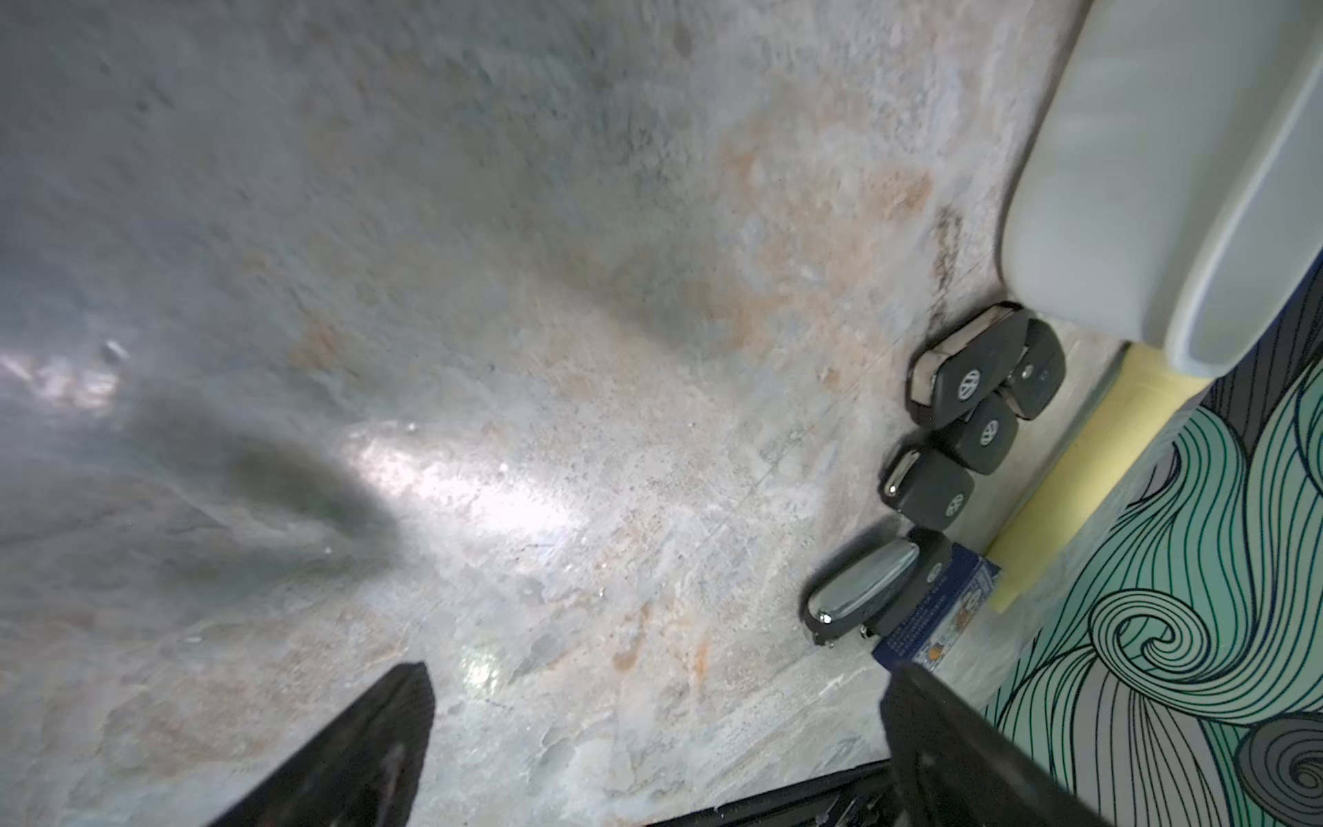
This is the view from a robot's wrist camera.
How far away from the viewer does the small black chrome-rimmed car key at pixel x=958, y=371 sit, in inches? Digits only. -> 7.3
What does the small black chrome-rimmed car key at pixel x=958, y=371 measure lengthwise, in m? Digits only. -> 0.064
